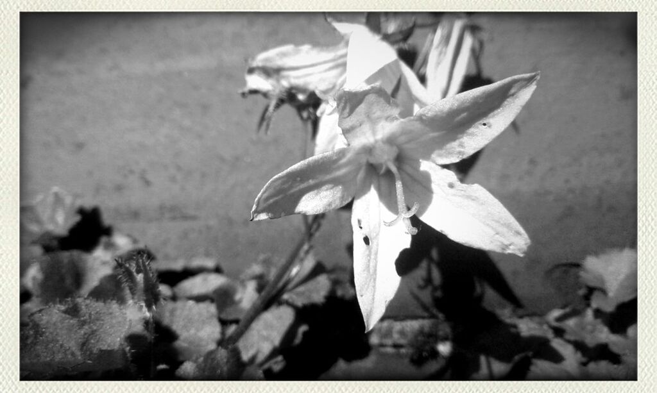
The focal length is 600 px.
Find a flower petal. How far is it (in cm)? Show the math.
Pixel: (375, 245)
Edge pixels: (368, 330), (374, 170)
Size in pixels = √((374 − 368)² + (330 − 170)²) = 160 px
Real size ≈ 1.5 cm
Distance = focal length × real size / size in pixels = 600 × 1.5 / 160 = 5.6 cm
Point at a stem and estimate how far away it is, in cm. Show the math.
Pixel: (274, 283)
Edge pixels: (226, 347), (323, 215)
Size in pixels = √((323 − 226)² + (347 − 215)²) = 164 px
Real size ≈ 1.9 cm
Distance = focal length × real size / size in pixels = 600 × 1.9 / 164 = 7.0 cm
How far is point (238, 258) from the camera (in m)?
0.08
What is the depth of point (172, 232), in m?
0.08
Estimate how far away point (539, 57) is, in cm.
7.9
